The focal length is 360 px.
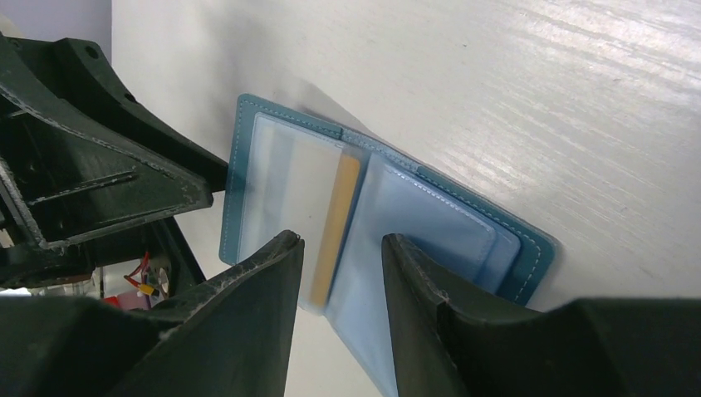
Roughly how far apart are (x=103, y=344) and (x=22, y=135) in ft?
0.604

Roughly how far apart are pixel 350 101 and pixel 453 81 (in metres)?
0.057

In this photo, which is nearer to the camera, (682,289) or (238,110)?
(682,289)

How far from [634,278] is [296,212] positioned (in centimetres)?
13.8

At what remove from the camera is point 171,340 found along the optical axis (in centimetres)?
4.6

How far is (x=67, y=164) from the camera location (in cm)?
17.1

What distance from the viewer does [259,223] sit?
203mm

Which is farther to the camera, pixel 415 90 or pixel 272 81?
pixel 272 81

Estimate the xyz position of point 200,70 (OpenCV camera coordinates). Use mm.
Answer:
(-126, -108, 299)

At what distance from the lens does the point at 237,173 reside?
0.201m

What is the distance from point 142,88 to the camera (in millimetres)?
433

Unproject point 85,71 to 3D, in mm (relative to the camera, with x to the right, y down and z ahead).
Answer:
(-147, -70, 195)

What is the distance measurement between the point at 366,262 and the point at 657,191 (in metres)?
0.109

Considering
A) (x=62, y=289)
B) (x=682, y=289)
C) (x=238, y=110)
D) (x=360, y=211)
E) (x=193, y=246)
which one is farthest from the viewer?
(x=62, y=289)

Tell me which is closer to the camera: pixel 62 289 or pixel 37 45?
pixel 37 45

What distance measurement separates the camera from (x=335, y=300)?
0.187m

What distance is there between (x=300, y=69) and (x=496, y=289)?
0.496 ft

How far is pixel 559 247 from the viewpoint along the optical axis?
11.4cm

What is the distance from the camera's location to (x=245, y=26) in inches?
9.37

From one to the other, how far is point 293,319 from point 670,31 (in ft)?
0.462

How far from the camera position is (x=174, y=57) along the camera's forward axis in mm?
341

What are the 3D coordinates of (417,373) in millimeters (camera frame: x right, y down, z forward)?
(16, 43, 88)

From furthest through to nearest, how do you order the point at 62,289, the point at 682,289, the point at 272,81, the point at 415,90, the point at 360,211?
the point at 62,289 → the point at 272,81 → the point at 360,211 → the point at 415,90 → the point at 682,289
